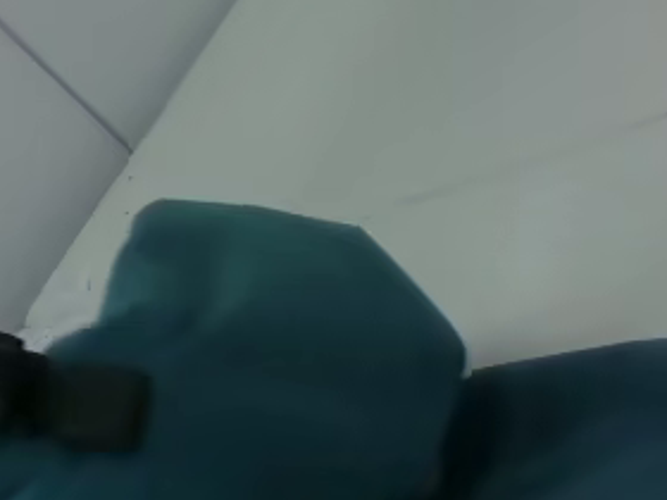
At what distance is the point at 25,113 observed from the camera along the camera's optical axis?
108.4 cm

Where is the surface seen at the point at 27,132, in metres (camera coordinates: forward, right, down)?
(1.083, -0.232, -0.090)

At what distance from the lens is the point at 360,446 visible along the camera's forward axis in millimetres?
433

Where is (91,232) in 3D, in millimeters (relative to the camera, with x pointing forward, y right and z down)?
(1047, -177, -13)

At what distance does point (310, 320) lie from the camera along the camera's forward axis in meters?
0.433

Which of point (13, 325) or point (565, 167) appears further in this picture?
point (13, 325)

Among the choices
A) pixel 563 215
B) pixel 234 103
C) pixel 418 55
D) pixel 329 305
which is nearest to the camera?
pixel 329 305

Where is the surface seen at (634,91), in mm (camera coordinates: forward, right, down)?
(604, 121, -64)

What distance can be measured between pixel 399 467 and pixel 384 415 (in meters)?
0.017

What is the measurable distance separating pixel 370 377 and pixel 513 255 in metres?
0.154

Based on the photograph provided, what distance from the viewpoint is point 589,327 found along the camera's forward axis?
50.6cm

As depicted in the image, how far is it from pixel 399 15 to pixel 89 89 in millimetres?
331

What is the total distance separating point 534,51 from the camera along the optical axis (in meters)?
0.704

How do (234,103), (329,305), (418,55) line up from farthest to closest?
(234,103), (418,55), (329,305)

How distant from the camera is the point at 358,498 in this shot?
436mm

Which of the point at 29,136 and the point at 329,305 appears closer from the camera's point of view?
the point at 329,305

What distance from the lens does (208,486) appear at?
401 millimetres

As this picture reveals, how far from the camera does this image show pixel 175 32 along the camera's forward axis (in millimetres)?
1173

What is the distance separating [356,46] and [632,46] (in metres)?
0.288

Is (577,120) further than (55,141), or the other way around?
(55,141)

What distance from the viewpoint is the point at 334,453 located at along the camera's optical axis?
0.427 meters

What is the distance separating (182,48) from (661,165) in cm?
68.5

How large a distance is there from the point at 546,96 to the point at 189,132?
0.432 meters
